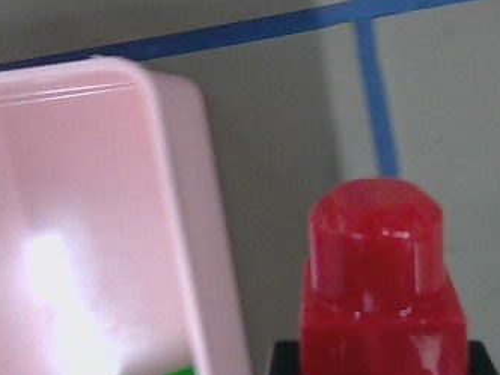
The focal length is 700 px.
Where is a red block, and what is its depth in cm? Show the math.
Pixel: (384, 320)
Opposite edges: (301, 335), (466, 335)
Span in pixels = 466 - 301 = 165 px
Physical span ≈ 3.1 cm
Depth = focal length × physical span / span in pixels = 700 × 3.1 / 165 = 13.2 cm
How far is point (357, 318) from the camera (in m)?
0.131
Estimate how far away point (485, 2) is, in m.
0.315
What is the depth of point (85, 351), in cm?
34.3
